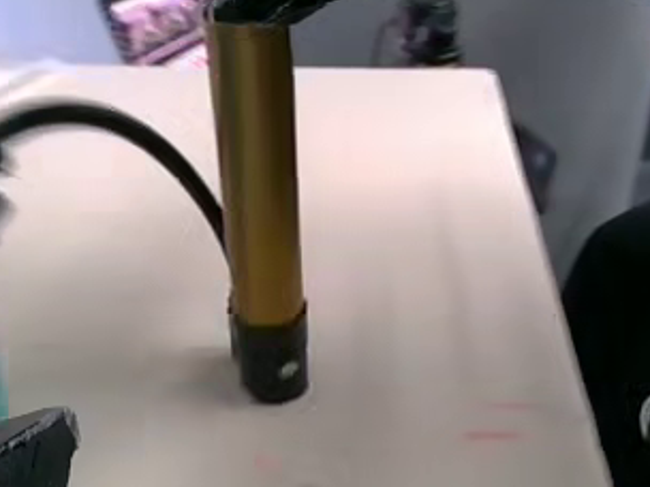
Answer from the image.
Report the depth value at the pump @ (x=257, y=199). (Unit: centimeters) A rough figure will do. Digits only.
29

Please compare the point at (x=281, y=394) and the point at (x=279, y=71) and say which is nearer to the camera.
point at (x=279, y=71)

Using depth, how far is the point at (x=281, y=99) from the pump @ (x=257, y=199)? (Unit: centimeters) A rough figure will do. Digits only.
4

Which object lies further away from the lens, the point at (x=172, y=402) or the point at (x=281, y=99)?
point at (x=172, y=402)

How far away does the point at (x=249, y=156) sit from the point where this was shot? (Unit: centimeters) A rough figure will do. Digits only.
28

